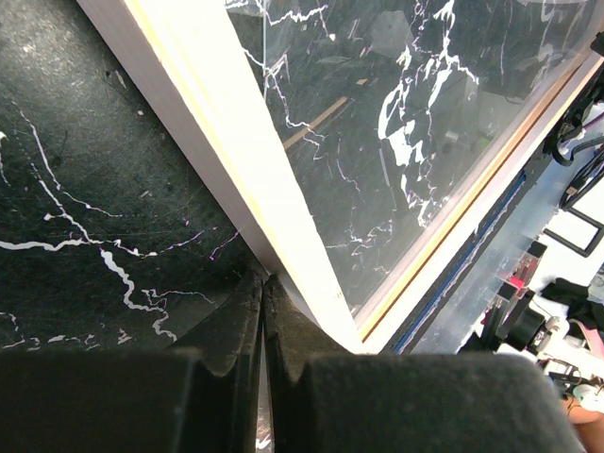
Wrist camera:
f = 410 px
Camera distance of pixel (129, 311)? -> 11.1 cm
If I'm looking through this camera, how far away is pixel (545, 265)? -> 226.4 cm
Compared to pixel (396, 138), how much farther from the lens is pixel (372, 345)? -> 7.2 cm
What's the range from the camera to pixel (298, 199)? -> 12.0 cm
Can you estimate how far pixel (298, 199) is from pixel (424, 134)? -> 10.6 cm
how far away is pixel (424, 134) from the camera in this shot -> 20.0 cm
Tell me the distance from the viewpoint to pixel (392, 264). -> 25.9 cm
